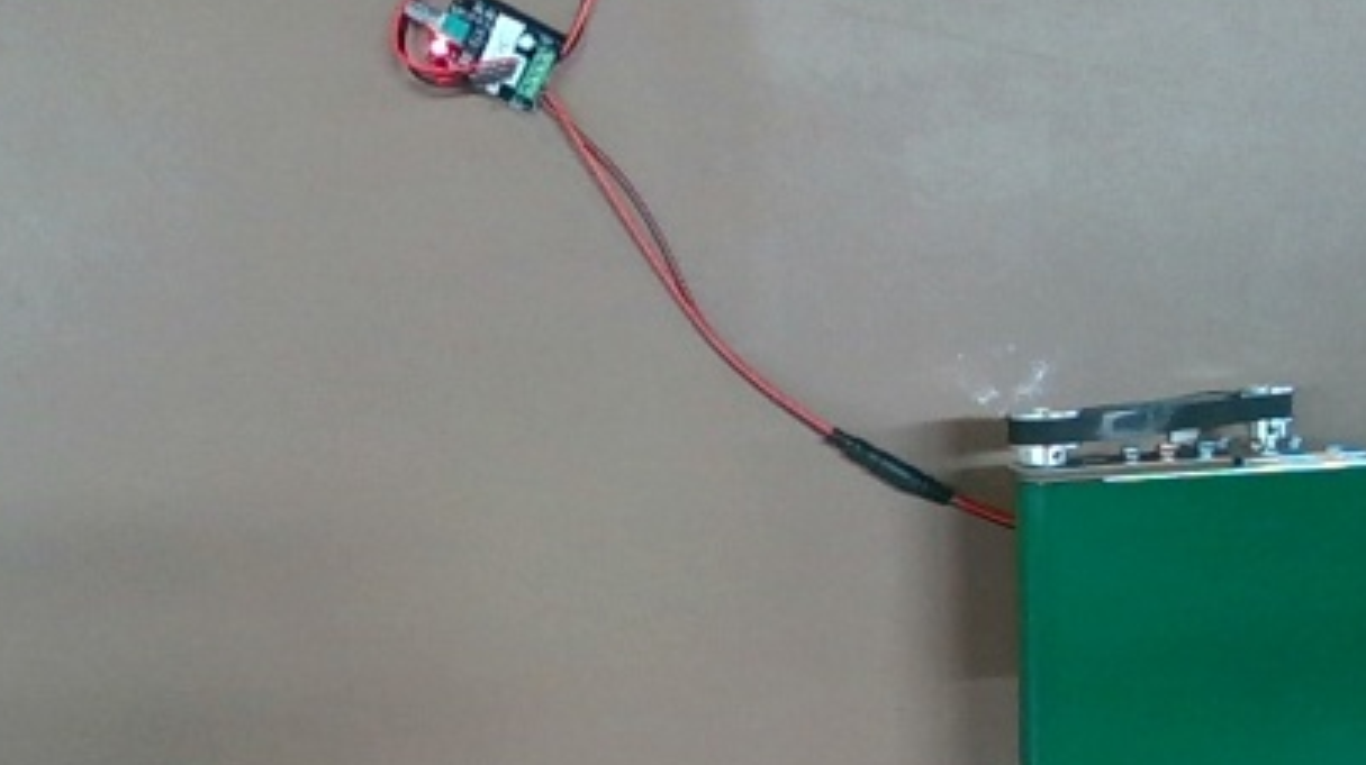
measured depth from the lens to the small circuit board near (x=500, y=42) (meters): 0.536
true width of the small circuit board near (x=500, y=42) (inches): 1.4
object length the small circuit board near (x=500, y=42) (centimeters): 5.1
